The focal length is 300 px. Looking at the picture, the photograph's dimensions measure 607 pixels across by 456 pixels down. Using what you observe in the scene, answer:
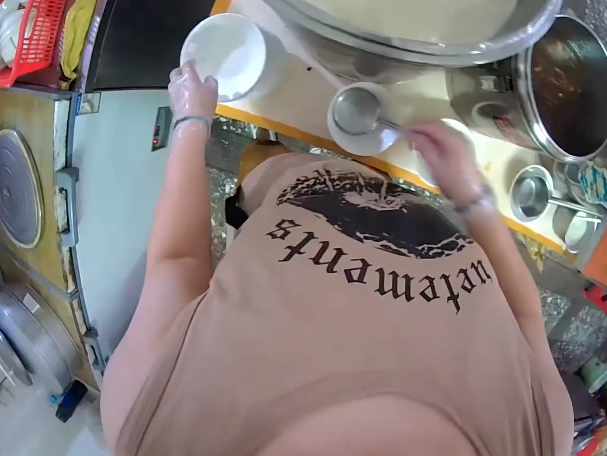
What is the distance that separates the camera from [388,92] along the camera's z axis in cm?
63.0

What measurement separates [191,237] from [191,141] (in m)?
0.133

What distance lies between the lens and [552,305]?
1585 mm

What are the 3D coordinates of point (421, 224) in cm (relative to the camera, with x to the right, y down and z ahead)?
(10.5, -0.3, 25.0)

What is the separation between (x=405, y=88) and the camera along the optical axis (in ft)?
2.051

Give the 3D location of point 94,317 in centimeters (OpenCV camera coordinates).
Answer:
(-83.0, 36.0, 92.7)

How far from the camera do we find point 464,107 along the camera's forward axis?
624 mm

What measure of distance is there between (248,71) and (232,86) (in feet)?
0.145

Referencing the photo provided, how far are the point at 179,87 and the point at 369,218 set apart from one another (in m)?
0.354

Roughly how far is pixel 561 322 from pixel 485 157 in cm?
195.9

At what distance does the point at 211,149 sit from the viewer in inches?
54.53

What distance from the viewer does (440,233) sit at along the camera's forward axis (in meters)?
0.247

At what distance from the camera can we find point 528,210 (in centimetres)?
73.5

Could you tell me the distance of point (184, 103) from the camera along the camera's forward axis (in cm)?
39.2

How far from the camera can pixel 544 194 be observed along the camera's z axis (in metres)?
0.696

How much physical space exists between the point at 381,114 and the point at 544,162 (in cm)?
52.7

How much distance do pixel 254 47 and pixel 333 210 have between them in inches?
16.00

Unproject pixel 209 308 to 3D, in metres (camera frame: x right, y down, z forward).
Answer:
(-0.063, 0.054, 0.189)
